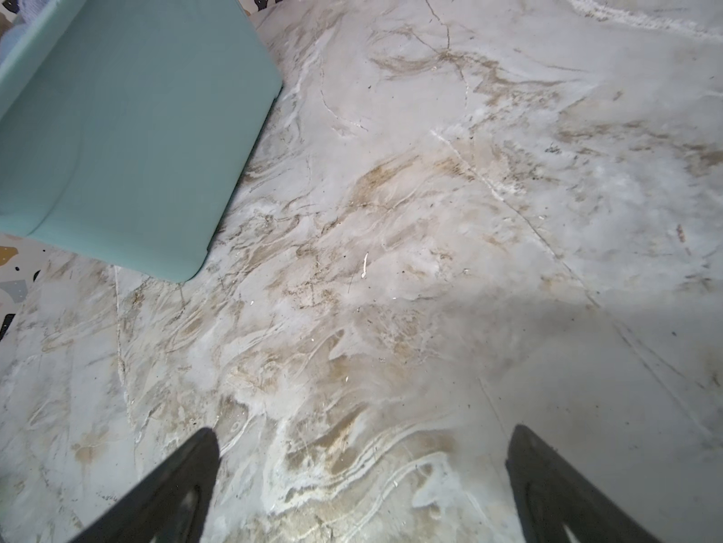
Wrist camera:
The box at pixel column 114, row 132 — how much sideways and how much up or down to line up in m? 0.191 left / 0.072 up
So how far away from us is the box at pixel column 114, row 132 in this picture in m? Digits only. 0.230
